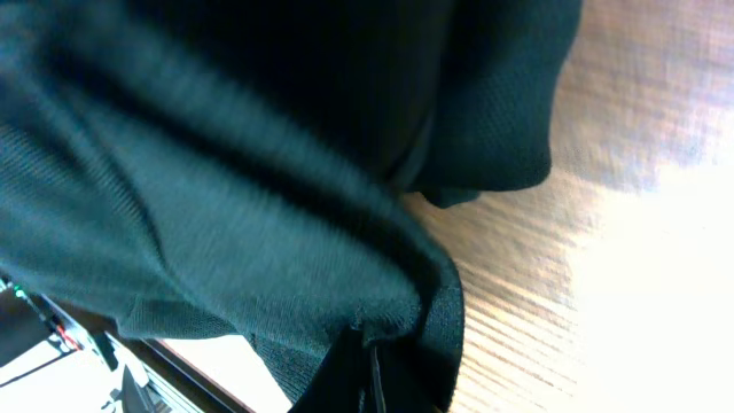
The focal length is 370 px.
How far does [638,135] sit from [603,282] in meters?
0.036

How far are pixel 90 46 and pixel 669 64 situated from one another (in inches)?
5.83

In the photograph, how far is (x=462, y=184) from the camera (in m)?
0.092

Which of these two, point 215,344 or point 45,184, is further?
point 215,344

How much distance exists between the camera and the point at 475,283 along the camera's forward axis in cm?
10.6

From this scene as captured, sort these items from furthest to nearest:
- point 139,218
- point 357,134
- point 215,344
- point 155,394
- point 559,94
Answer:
point 155,394
point 215,344
point 139,218
point 357,134
point 559,94

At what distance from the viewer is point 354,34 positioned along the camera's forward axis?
82 millimetres

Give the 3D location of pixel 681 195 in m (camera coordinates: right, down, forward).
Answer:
(0.061, -0.002, 0.071)

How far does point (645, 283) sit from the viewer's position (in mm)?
83

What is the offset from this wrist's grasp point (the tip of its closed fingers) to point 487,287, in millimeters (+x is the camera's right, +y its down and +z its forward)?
(35, -12, 10)

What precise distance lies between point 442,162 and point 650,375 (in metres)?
0.075

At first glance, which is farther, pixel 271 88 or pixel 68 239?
pixel 68 239

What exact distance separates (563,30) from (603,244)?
0.155 feet

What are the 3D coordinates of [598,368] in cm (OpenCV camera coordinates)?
(6.3, 4.4, 9.9)

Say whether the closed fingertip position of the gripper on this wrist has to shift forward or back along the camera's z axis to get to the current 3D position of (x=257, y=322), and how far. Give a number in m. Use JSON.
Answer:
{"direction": "forward", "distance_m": 0.026}

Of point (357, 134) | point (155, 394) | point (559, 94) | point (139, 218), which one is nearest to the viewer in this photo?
point (559, 94)

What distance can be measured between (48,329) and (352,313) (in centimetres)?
37.9

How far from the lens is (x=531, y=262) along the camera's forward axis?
9.4 centimetres

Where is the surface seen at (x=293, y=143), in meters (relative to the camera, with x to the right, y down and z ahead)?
(-0.019, -0.016, 0.100)

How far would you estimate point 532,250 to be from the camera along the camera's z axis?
9.2 cm

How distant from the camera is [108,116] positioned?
0.388 ft

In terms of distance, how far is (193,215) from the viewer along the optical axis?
11.9 cm

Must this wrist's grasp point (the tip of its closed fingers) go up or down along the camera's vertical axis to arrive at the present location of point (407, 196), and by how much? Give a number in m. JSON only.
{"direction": "up", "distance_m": 0.037}

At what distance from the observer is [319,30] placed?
0.283 ft

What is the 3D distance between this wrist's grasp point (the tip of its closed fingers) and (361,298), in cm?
1.2

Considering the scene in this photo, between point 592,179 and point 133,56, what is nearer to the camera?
point 592,179
